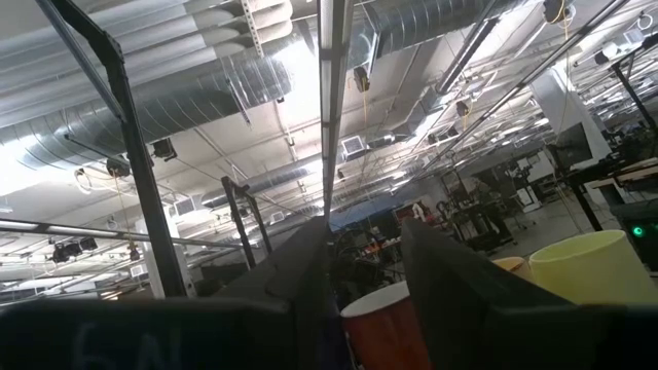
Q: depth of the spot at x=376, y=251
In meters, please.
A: 4.562 m.
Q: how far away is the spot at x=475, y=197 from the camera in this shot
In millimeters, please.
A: 4593 mm.
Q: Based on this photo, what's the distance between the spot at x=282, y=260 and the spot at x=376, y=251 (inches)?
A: 182.3 in.
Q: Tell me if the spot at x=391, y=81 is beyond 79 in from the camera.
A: Yes.
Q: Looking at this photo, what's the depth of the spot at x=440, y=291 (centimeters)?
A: 7.8 cm.
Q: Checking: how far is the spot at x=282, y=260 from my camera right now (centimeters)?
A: 7.4 cm.
